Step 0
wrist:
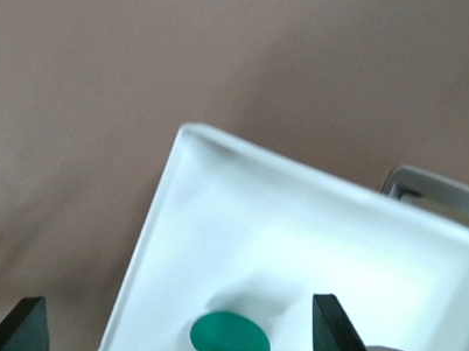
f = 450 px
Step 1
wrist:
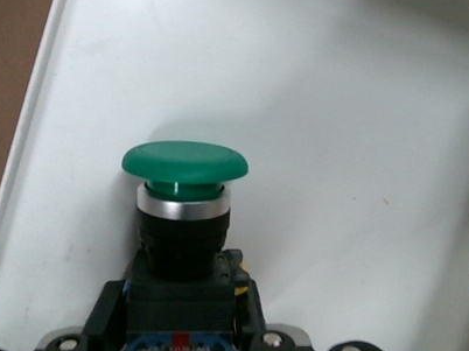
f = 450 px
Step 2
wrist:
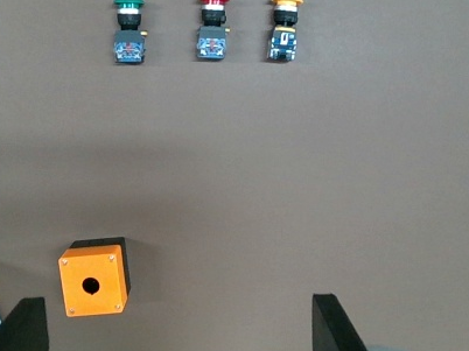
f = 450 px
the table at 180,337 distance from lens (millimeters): 654
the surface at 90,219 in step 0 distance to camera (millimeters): 308
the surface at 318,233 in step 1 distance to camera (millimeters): 194
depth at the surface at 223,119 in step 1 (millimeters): 178
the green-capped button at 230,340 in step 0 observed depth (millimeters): 217
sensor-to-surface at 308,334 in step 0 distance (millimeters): 252
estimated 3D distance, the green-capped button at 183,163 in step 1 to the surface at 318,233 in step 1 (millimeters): 88
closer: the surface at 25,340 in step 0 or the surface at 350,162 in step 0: surface at 25,340 in step 0
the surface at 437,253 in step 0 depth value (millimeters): 247
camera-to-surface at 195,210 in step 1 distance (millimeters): 127
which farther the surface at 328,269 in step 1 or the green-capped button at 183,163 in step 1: surface at 328,269 in step 1
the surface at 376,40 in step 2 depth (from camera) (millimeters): 579
